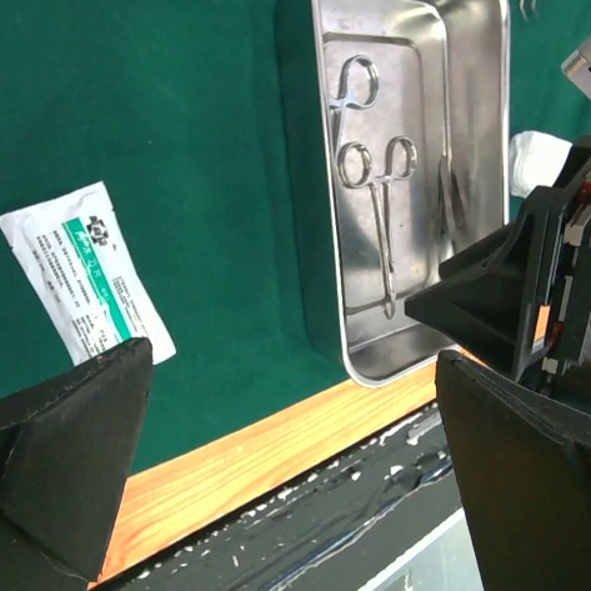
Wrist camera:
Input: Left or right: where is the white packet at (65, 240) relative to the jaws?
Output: I'm going with left.
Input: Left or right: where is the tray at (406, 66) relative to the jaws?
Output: I'm going with right.
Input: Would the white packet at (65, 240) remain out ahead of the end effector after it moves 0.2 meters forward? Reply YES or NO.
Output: NO
